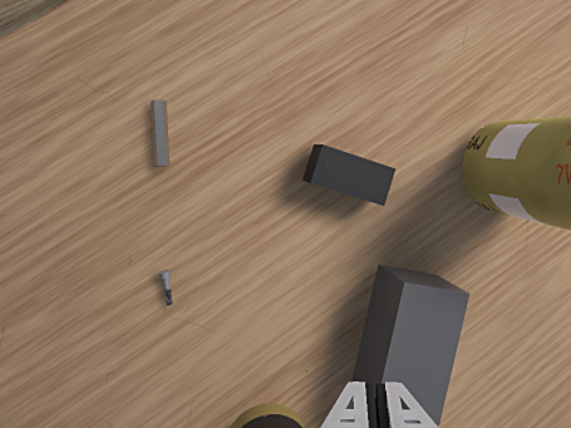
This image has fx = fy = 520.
Across and up/down, how far is the driver bit from where the TCP is pointing? (Unit: centimeters)
Left: 11.7 cm, up: 2.6 cm
Which direction, left or right, aligns the end effector with the block @ 412,334?
Right
distance from fingertips to the bolt? (Unit: centimeters)
21.1 cm
Approach-axis distance from fingertips to the block @ 349,173, please. (Unit: centimeters)
19.1 cm
